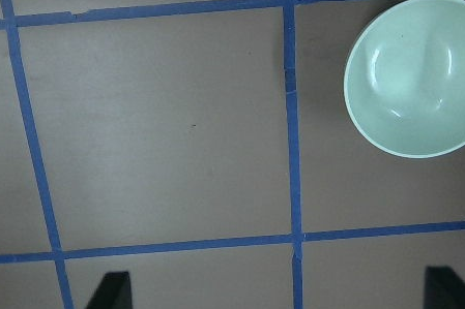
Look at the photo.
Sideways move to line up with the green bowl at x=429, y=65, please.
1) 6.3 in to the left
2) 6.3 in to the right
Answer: 2)
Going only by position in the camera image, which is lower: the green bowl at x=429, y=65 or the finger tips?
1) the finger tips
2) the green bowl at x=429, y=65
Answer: 1)
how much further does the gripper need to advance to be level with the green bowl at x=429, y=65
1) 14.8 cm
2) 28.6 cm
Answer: 2)
